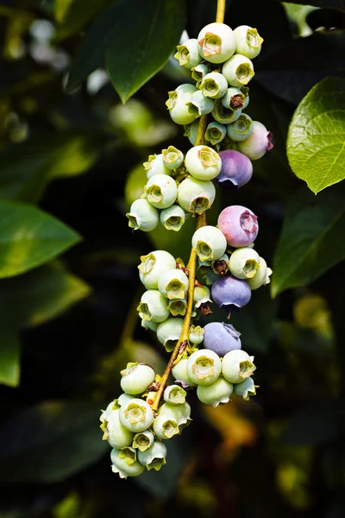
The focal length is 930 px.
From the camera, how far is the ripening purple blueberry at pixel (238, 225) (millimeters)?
281 mm
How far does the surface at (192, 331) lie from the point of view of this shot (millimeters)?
277 mm
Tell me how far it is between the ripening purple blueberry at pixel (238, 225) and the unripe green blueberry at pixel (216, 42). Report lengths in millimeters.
55 mm
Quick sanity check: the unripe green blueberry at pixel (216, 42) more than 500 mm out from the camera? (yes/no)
no
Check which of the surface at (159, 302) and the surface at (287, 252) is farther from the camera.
the surface at (287, 252)
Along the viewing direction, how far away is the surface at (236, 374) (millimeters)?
271 mm
